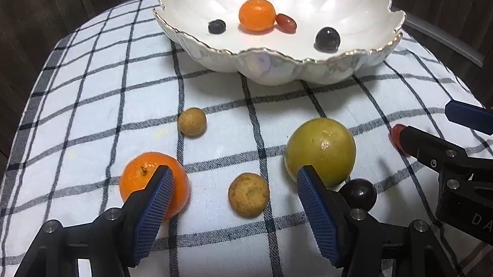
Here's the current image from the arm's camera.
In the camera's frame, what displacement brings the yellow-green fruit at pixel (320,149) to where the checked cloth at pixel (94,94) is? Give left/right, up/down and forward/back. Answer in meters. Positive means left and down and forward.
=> 0.206, -0.040, 0.098
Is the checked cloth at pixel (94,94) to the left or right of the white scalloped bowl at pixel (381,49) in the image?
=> left
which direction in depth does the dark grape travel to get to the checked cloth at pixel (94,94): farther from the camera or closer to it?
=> farther
